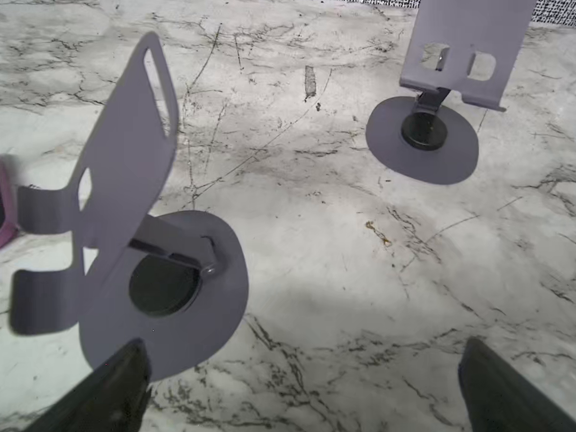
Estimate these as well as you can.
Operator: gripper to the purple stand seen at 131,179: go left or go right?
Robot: Left
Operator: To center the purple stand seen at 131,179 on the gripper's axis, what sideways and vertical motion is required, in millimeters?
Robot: 51 millimeters to the left, 48 millimeters up
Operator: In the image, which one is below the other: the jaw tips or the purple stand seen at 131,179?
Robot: The jaw tips
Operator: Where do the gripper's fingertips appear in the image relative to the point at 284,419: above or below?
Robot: Above
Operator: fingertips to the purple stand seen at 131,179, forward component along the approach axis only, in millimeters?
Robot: 18 millimeters
